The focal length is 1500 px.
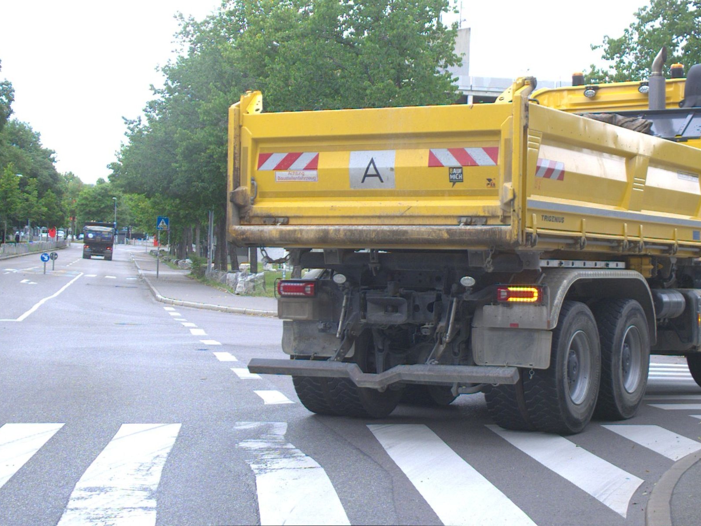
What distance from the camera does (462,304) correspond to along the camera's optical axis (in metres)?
11.6

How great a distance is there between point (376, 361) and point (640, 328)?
7.85 feet

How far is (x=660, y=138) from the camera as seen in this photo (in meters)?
13.4

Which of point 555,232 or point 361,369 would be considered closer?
point 555,232

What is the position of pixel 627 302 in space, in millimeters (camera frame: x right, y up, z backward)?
(2528, -357, -13751)

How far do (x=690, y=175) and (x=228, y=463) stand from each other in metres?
6.21

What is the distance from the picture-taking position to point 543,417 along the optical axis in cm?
1172

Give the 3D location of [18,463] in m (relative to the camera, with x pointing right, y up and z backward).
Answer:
(-2.25, -1.35, -10.16)

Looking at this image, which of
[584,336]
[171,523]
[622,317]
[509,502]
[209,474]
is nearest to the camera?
[171,523]

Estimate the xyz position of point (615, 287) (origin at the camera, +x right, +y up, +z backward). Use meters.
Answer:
(2.40, -0.22, -13.66)

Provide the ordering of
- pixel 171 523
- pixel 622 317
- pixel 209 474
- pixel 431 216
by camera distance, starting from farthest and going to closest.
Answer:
pixel 622 317
pixel 431 216
pixel 209 474
pixel 171 523

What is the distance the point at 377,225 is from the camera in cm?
1141

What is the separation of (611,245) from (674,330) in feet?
8.94

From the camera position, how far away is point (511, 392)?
37.4ft

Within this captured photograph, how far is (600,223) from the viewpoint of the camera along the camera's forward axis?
12.1m

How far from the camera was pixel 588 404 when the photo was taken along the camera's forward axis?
39.8ft

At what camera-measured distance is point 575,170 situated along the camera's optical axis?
11551mm

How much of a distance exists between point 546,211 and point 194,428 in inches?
136

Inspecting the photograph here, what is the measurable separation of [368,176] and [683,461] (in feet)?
10.3

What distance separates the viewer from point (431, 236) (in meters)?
11.1

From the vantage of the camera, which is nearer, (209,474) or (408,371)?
(209,474)

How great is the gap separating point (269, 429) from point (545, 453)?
2369 mm

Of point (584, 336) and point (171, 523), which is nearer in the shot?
point (171, 523)
